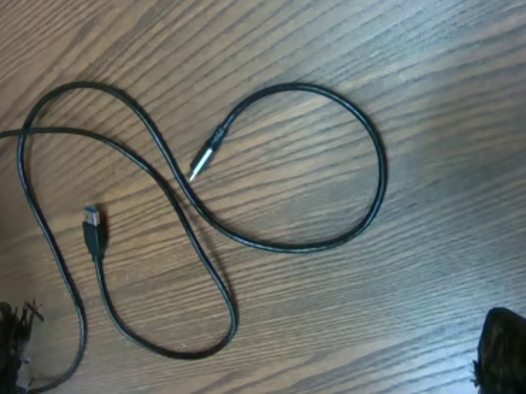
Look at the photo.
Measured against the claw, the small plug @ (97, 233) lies left.
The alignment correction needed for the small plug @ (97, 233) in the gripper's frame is 128 mm to the left and 131 mm down.
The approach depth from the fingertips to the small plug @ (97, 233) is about 233 mm.
